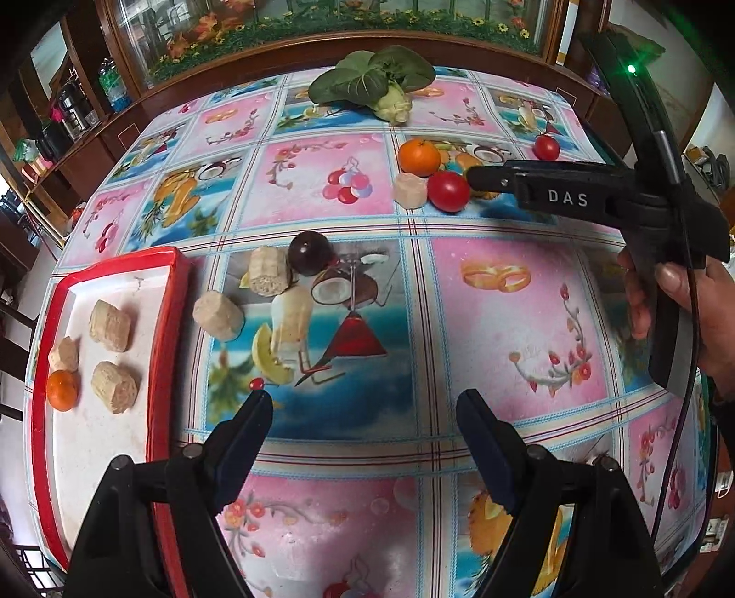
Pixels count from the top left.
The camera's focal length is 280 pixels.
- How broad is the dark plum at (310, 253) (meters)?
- 0.028 m, roughly.
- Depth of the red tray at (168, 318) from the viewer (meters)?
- Maybe 0.137 m.
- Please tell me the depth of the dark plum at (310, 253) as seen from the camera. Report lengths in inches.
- Its depth is about 6.2 in.
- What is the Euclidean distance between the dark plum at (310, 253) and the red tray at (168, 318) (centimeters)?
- Close to 9.4 cm.
